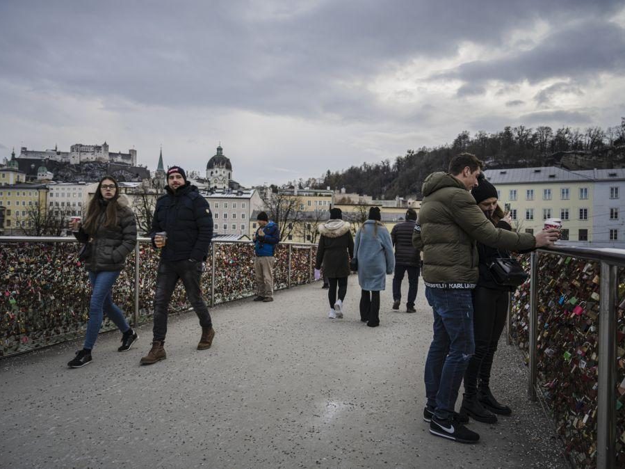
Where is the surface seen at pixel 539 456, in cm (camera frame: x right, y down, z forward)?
(145, 142, 297)

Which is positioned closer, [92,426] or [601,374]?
[601,374]

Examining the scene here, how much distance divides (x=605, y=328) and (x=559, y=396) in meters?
1.05

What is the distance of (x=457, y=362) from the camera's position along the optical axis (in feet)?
10.8

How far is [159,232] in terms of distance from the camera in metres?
5.23

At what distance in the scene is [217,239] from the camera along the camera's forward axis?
10.1 metres

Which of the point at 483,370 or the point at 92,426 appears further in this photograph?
the point at 483,370

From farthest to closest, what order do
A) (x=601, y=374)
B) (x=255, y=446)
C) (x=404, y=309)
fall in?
1. (x=404, y=309)
2. (x=255, y=446)
3. (x=601, y=374)

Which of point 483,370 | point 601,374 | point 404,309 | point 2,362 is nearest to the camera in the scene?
point 601,374

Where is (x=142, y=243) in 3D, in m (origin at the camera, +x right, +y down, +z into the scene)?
(-2.61, 0.14, 7.03)

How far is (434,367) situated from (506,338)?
3.29m

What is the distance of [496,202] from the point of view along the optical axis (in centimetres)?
393

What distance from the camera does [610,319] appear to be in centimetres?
231

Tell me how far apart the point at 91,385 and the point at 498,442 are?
3.41m

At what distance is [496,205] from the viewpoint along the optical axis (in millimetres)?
3926

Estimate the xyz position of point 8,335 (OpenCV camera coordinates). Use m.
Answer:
(-3.29, 1.09, 4.93)

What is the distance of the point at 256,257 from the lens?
10.2 m

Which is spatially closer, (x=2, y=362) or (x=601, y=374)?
(x=601, y=374)

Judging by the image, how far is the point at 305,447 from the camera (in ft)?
9.87

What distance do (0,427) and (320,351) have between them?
128 inches

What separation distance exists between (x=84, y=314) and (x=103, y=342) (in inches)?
19.7

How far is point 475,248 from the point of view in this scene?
11.2ft

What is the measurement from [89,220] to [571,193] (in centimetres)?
8474
